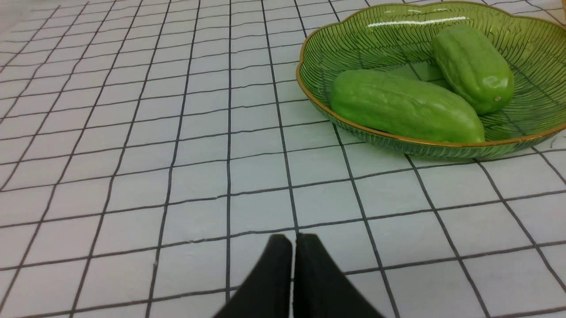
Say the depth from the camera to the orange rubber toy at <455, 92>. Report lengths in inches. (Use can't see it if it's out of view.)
can't see it
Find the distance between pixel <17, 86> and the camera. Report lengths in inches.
18.2 inches
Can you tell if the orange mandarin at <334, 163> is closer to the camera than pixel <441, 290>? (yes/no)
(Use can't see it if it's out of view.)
can't see it
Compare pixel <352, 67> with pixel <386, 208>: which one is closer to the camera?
pixel <386, 208>
